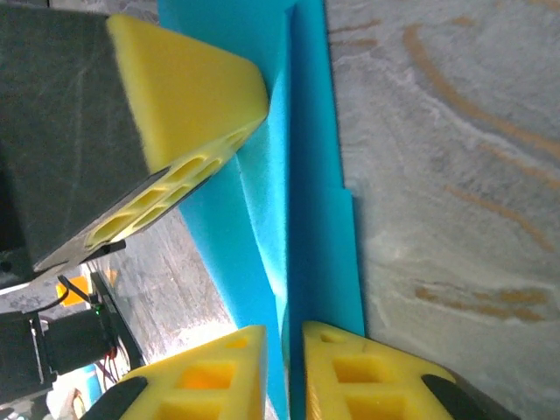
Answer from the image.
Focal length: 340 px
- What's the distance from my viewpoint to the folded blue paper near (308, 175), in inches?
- Maybe 3.4 inches.
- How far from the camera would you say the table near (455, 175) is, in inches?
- I'd estimate 2.3 inches.
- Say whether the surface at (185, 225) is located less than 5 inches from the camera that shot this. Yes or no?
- No
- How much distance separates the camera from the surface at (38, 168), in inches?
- Somewhere near 2.9 inches.
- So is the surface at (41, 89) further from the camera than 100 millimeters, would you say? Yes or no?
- No
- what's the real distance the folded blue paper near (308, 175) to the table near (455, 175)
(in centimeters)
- Best guess: 3.6 centimeters.
